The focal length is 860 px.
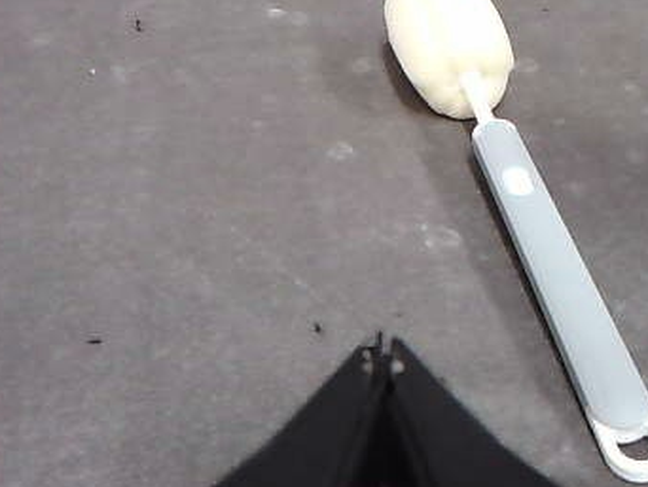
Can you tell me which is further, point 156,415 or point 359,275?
point 359,275

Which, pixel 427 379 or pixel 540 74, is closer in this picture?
pixel 427 379

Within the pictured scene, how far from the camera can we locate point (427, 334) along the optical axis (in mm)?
286

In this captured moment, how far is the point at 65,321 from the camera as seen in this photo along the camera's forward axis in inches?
11.60

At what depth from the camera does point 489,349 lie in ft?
0.917

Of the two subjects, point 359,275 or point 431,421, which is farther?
point 359,275

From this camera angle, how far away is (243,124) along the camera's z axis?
0.394m

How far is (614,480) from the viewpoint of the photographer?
0.786ft

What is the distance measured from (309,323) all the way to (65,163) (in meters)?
0.143

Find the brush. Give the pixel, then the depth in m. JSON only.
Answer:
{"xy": [529, 224], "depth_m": 0.301}

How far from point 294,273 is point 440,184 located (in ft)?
0.266

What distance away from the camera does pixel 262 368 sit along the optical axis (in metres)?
0.276

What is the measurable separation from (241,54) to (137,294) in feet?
0.614

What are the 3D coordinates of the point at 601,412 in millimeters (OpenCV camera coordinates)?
(80, 49, 248)

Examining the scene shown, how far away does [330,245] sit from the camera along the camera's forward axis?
323mm

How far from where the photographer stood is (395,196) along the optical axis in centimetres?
34.8

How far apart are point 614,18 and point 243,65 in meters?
0.217

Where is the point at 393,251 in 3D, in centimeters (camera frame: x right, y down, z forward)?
(2.6, 0.3, 32.0)
